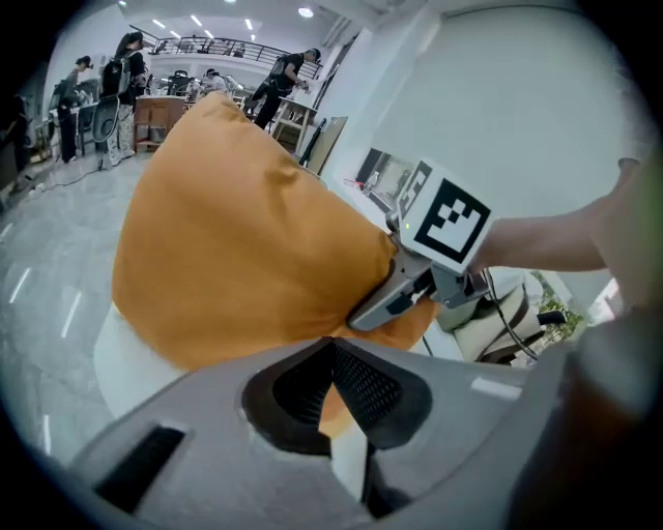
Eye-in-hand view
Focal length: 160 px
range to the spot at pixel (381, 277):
16.5 centimeters
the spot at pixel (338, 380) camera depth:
9.7 centimeters
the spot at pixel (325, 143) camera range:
164.6 centimeters
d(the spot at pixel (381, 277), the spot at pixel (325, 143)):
209.3 centimeters
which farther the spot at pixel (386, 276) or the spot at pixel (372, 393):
The spot at pixel (386, 276)
